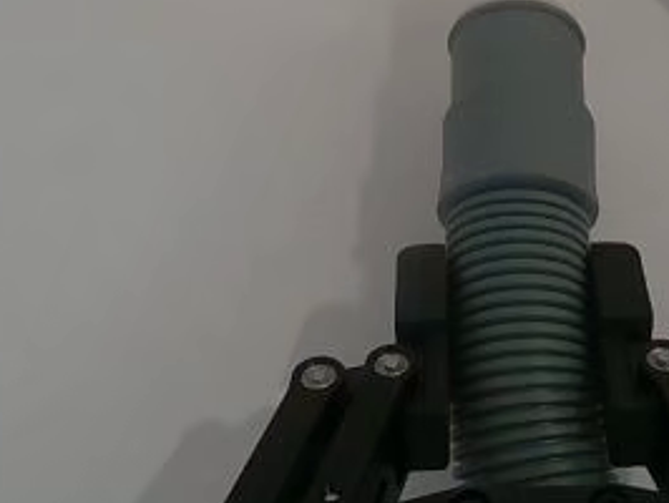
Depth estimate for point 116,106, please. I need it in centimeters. Estimated at 15.5 centimeters.
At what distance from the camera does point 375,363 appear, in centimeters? That's 13.6 centimeters.
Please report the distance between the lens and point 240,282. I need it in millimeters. It's roughly 144 millimeters from the lens.
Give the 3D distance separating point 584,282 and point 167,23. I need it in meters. Looks like 0.077 meters.
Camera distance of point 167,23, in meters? It's roughly 0.161 meters from the lens.
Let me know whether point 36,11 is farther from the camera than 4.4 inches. Yes
